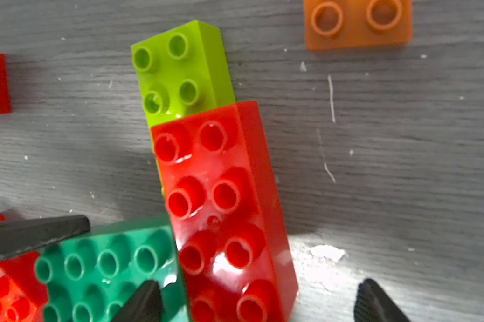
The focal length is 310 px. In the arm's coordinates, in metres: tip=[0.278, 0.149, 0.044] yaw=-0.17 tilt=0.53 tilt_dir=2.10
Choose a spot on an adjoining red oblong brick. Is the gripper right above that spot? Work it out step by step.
Adjoining red oblong brick: at (221, 200)
Spot straight below the gripper: (267, 291)
Offset right in the picture ~ -0.016 m
Offset up in the picture ~ 0.026 m
Picture right, in the arm's axes = (cos(yaw), sin(yaw)) = (cos(-0.17), sin(-0.17)) = (0.986, -0.169)
Picture up, in the arm's axes = (-sin(yaw), cos(yaw)) = (0.169, 0.986)
Move = offset right * picture right + offset up * picture up = -0.016 * (0.986, -0.169) + 0.026 * (0.169, 0.986) = (-0.011, 0.028) m
Target = tip + move = (0.278, 0.149) + (-0.011, 0.028) = (0.267, 0.177) m
Distance to move = sqrt((-0.011)**2 + 0.028**2) = 0.030 m
Lined up (within 0.02 m)? 0.030 >= 0.02, so no
